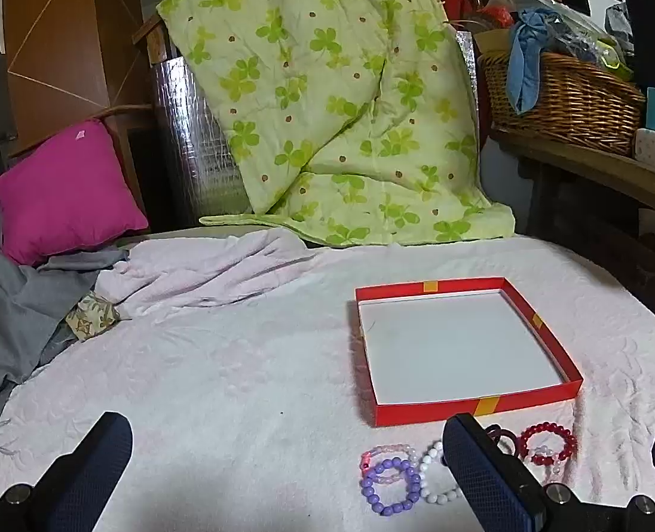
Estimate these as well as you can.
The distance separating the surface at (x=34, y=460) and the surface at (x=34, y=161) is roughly eighty centimetres.
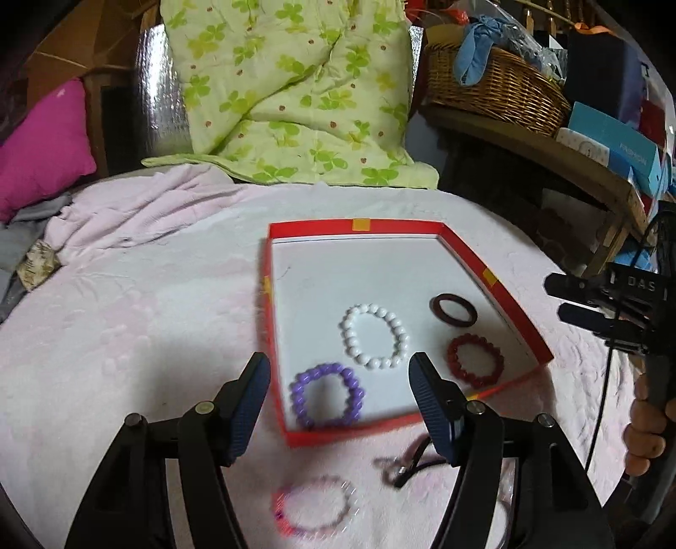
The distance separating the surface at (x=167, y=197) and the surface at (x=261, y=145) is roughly thirty-six centimetres.
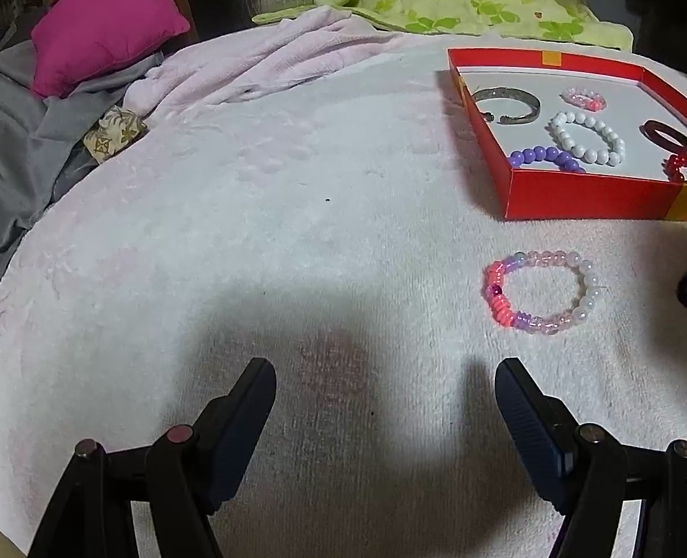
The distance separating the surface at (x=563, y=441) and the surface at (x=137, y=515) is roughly seventeen centimetres.
